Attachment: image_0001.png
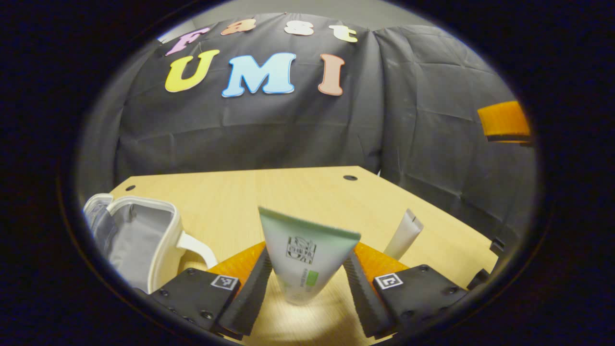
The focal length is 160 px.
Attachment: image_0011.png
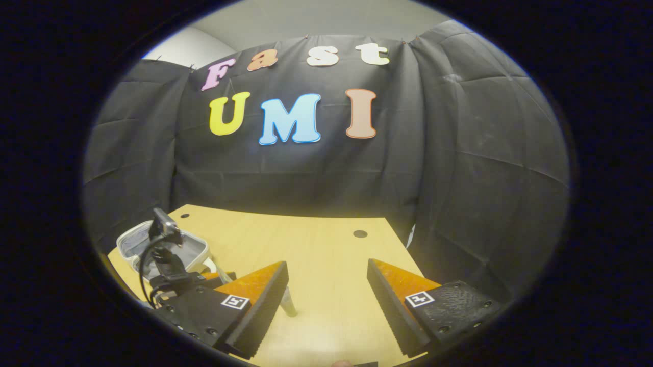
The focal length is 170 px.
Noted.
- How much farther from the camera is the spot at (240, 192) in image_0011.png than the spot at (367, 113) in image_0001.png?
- 6 inches
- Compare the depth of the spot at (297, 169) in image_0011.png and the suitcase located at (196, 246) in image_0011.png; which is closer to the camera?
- the suitcase located at (196, 246) in image_0011.png
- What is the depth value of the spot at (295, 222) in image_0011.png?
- 27 inches
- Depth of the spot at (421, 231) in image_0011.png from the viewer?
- 28 inches
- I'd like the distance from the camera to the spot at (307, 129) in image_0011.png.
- 31 inches
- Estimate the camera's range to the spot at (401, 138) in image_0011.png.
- 29 inches
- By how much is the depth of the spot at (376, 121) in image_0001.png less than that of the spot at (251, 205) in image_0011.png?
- 6 inches
